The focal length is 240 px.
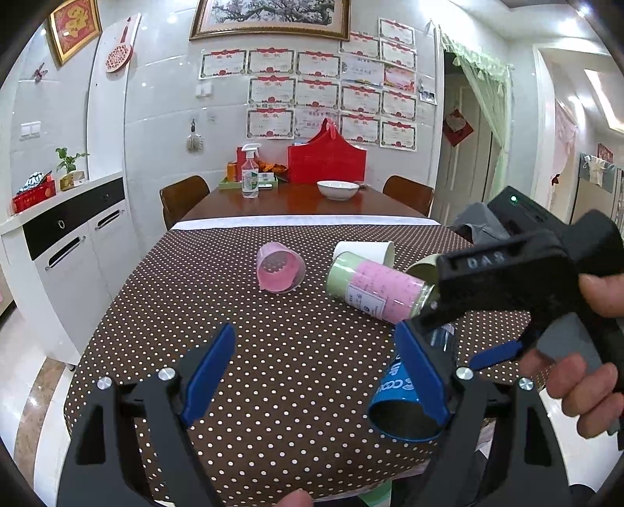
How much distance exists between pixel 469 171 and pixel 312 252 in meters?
2.345

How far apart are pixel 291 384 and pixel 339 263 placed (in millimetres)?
169

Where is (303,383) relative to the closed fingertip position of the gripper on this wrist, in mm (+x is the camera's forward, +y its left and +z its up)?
(86, 11, -87)

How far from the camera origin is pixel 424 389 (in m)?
0.075

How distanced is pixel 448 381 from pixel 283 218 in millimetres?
639

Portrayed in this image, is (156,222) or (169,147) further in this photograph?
(156,222)

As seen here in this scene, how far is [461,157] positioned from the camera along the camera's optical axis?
6.508 feet

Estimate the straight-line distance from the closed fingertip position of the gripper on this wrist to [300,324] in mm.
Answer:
173

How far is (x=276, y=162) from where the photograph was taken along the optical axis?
1335mm

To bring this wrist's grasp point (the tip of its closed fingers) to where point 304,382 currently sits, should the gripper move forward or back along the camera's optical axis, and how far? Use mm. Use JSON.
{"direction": "forward", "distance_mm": 89}

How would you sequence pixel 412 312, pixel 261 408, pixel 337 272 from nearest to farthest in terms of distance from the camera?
pixel 261 408, pixel 412 312, pixel 337 272

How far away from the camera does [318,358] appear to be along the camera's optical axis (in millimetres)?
249

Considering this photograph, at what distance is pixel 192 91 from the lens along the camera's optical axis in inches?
40.22

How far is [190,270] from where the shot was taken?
0.390m

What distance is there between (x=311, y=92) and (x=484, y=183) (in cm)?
183.5

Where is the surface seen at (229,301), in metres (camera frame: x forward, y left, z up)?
(0.327, 0.122, -0.058)

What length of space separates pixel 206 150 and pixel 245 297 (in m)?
1.253

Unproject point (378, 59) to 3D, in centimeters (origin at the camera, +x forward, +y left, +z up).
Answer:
(110.5, -41.6, 131.0)

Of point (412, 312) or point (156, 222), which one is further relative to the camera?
point (156, 222)

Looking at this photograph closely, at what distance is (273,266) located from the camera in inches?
14.11

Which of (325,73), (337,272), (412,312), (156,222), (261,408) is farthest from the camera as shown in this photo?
(156,222)

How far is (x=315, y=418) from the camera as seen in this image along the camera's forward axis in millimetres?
183

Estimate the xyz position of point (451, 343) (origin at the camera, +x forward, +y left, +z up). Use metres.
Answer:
(0.190, -0.130, -0.078)

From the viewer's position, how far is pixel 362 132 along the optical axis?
133.8 cm

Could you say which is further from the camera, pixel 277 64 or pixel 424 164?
pixel 424 164

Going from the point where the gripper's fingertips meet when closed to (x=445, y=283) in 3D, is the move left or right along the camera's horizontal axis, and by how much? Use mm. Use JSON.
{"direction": "right", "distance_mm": 70}

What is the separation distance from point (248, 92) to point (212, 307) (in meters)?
1.336
